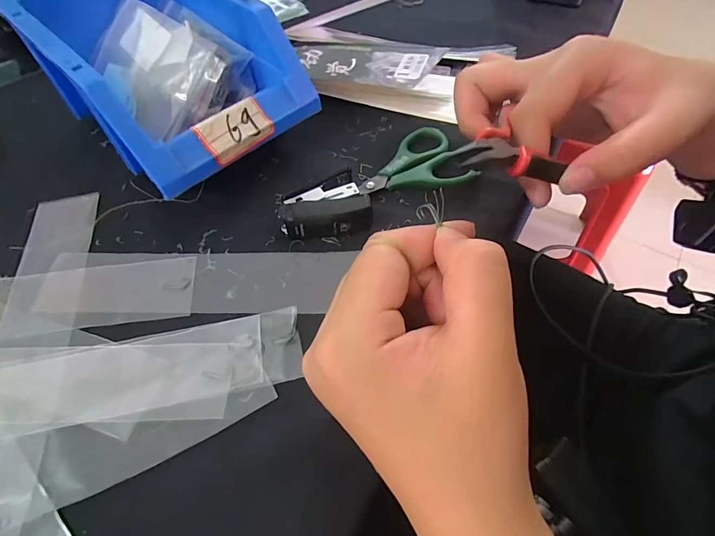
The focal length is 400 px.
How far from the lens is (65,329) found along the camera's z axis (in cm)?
21.4

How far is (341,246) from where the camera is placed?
0.242 metres

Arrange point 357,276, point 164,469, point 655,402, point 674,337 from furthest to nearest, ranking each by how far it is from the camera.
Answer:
1. point 674,337
2. point 655,402
3. point 164,469
4. point 357,276

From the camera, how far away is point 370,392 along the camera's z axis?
5.07 inches

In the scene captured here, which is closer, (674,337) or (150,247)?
(150,247)

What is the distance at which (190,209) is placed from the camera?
26.3 centimetres

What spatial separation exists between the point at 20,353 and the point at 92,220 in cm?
9.3

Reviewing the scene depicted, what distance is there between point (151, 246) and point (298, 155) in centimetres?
11.7

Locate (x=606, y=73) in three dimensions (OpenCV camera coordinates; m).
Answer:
(0.120, -0.094, 0.192)

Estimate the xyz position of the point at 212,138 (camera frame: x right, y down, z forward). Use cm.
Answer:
(-8.9, -7.9, 24.3)

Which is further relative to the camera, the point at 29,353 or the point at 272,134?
the point at 272,134

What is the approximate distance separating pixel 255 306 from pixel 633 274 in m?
0.464

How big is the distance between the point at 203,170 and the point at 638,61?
0.779ft

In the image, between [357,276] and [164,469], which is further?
[164,469]

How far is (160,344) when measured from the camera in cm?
20.9

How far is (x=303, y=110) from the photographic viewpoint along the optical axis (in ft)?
0.890

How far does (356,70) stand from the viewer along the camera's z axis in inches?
12.28

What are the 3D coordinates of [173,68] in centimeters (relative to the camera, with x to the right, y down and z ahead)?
(-12.2, -13.3, 26.4)

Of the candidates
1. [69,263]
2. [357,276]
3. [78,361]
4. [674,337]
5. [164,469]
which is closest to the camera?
[357,276]

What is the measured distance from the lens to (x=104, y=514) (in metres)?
0.165

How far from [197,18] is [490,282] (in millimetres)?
300

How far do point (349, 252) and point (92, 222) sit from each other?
17.0 cm

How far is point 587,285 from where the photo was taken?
1.414 ft
